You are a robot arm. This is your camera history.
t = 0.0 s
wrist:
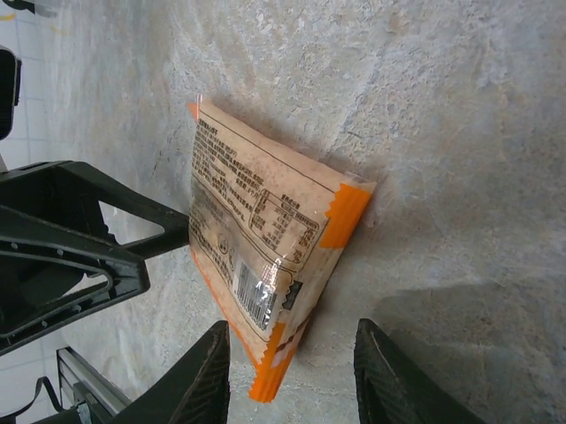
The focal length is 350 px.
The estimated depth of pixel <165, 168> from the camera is 21 cm.
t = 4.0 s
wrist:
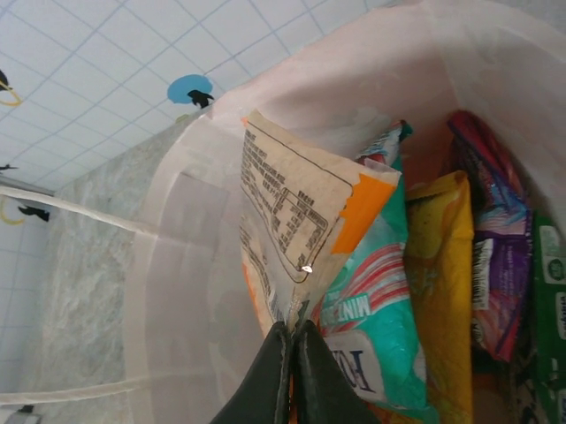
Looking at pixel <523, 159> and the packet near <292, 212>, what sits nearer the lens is the packet near <292, 212>.
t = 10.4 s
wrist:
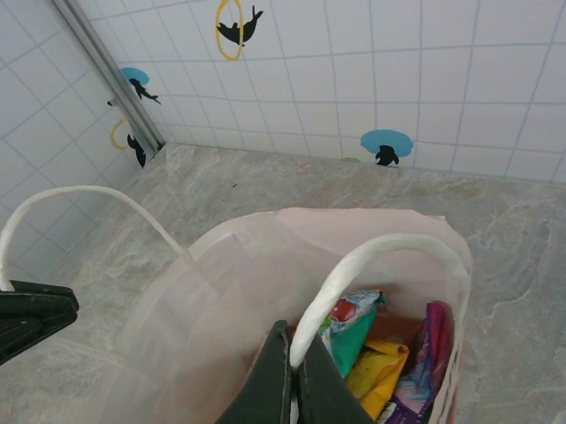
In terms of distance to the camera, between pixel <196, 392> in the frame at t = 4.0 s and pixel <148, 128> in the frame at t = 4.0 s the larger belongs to pixel <148, 128> in the frame at t = 4.0 s.
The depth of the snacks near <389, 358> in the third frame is 23 cm.
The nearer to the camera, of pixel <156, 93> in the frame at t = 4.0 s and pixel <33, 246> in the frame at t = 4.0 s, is pixel <156, 93> in the frame at t = 4.0 s.
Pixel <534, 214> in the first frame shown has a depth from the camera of 7 cm.
